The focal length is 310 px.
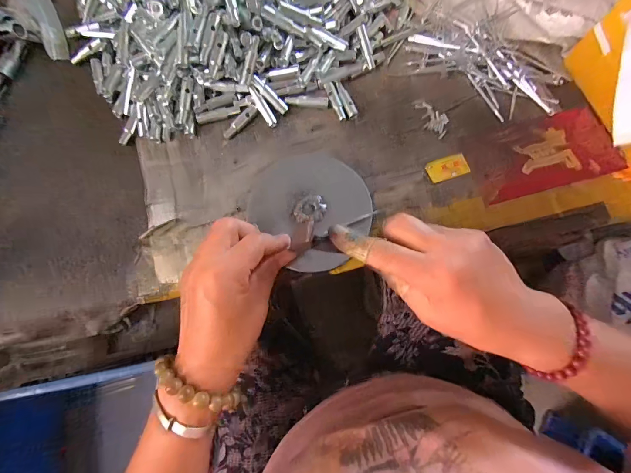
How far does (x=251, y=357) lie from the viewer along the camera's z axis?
15.77 inches

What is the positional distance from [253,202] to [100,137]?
8.05 inches

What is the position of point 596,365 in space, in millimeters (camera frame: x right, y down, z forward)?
(223, 102, 244)

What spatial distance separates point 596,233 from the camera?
0.71 meters

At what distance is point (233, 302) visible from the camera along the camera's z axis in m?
0.24

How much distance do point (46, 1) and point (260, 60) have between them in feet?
1.06

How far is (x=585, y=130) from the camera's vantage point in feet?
1.13

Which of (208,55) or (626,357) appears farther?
(208,55)

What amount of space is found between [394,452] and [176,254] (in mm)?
271

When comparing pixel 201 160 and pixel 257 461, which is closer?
pixel 201 160

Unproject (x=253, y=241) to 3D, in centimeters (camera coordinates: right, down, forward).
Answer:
(-5.1, 0.4, 25.6)

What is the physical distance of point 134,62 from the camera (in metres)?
0.35

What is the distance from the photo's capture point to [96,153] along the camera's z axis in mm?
353

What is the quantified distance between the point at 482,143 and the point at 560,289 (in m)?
0.52

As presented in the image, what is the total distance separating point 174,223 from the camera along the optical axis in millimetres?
324

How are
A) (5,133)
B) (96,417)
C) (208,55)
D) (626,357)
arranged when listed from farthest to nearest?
(96,417) → (5,133) → (208,55) → (626,357)

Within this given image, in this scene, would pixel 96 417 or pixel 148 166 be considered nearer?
pixel 148 166

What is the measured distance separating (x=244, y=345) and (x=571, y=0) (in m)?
0.66

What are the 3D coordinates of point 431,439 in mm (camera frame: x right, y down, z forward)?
(96, 168, 254)

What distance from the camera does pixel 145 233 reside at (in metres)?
0.32

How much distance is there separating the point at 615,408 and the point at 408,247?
207mm

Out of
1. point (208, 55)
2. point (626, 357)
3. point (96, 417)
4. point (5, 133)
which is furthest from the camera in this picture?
point (96, 417)

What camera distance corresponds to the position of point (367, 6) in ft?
1.26
